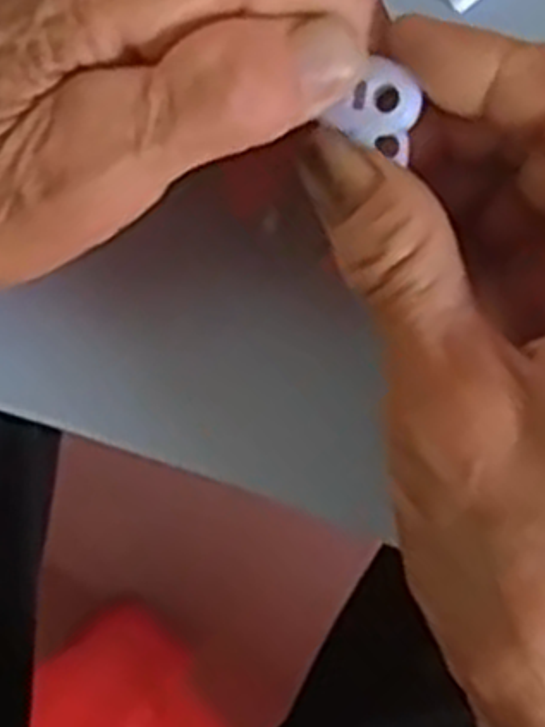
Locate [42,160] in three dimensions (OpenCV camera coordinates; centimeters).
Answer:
(-3.9, -3.5, 22.4)

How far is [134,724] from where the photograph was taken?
0.782 m

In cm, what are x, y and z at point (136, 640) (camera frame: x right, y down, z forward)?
(-9.1, 18.7, 93.1)

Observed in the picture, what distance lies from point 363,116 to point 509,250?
45 millimetres

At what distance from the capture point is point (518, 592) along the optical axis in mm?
214

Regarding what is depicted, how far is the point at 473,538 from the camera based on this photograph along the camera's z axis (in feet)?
0.715

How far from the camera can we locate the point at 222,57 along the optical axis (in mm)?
221

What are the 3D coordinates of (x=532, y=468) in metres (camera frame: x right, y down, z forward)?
(0.043, 0.017, 0.216)

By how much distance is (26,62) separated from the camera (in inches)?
8.80

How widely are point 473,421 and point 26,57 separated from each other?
0.099m

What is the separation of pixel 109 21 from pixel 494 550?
11.1cm

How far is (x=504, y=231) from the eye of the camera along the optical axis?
259 mm

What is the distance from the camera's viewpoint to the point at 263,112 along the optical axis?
226mm

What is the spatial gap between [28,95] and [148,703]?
0.651 meters

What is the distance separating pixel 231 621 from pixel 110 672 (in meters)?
0.229

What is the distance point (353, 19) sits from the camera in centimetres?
23.2

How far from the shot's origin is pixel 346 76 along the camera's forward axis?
0.765 feet
